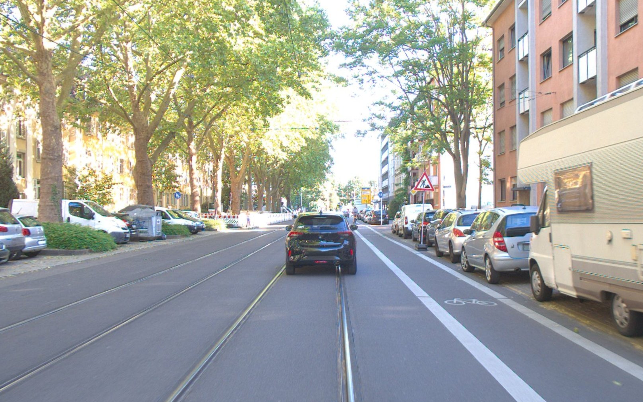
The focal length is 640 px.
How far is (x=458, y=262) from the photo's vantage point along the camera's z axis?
18797 millimetres

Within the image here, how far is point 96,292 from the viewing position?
486 inches

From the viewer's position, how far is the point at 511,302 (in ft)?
35.3

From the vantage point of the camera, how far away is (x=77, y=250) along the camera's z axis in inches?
909

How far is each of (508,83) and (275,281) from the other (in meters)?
29.1

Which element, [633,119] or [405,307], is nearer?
[633,119]

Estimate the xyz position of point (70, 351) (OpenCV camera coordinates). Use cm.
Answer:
(-279, 160, 726)

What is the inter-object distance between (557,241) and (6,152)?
3760 centimetres

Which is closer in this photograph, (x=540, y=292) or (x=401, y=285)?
(x=540, y=292)

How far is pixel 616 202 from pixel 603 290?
6.82 feet

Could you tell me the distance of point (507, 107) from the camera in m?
39.2

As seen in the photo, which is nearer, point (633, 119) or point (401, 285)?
point (633, 119)

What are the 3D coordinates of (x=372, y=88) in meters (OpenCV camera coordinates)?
(3.77, -7.84, 46.92)

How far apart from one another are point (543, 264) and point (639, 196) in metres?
3.76

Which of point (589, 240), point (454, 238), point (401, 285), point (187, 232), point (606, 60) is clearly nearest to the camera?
point (589, 240)

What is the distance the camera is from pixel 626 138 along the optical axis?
751 centimetres

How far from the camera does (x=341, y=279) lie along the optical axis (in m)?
14.5

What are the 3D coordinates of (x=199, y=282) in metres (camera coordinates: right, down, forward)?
(-2.64, 1.68, 14.05)

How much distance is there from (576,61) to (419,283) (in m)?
18.2

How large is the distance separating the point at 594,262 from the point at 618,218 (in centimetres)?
106

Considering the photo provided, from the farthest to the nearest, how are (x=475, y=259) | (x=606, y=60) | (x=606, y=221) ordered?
1. (x=606, y=60)
2. (x=475, y=259)
3. (x=606, y=221)

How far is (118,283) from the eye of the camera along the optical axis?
45.4ft

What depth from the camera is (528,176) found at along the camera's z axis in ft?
36.6
